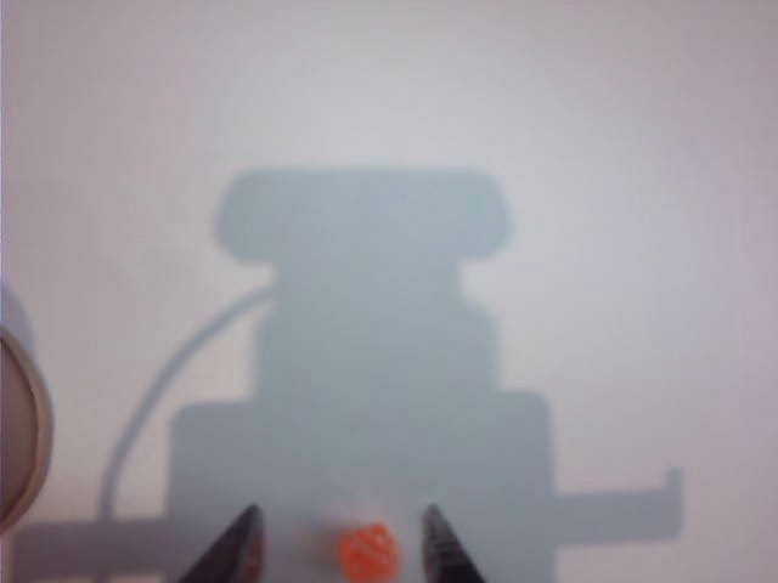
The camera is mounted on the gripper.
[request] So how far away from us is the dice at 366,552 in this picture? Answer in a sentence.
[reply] The depth at the dice at 366,552 is 6.0 inches.
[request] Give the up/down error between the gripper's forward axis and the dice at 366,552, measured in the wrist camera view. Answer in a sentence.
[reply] On the wrist cam picture, the dice at 366,552 is away from where the fingers aim, vertically, by 2.3 inches down.
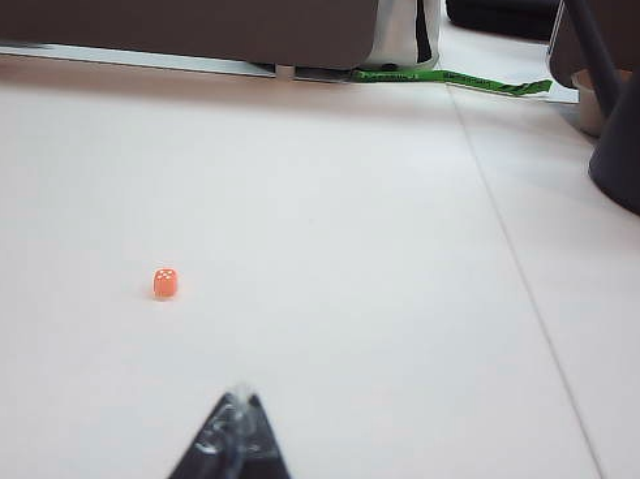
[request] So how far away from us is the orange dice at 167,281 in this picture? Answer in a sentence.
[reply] The depth at the orange dice at 167,281 is 13.8 inches.
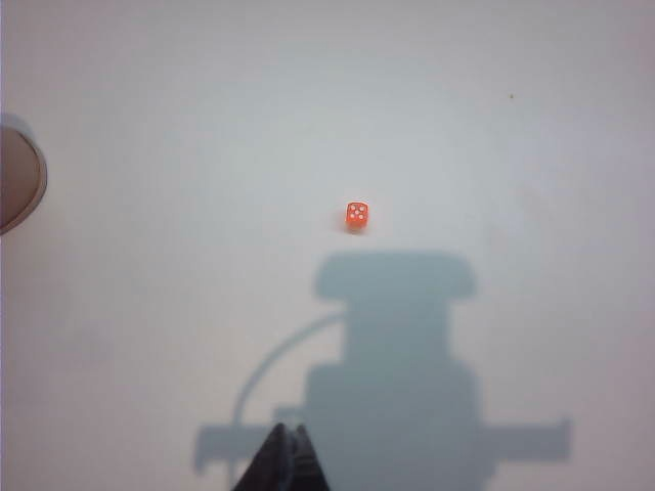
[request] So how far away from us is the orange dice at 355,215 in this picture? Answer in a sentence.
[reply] The depth at the orange dice at 355,215 is 10.5 inches.
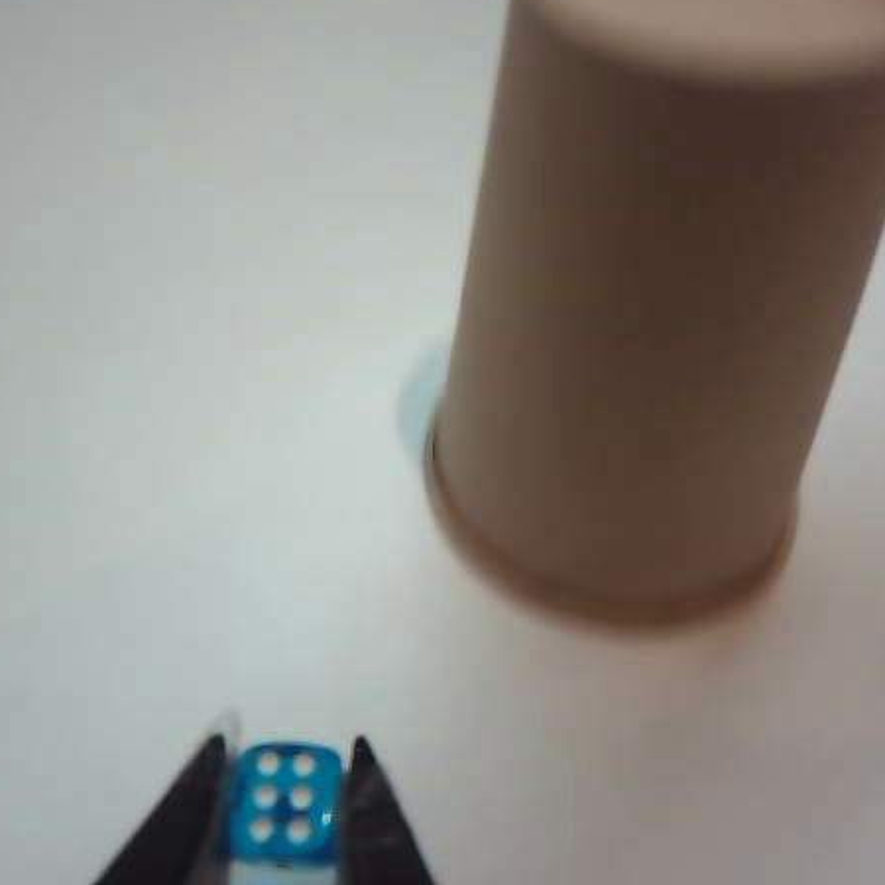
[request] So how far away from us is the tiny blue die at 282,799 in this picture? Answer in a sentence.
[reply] The depth at the tiny blue die at 282,799 is 3.7 inches.
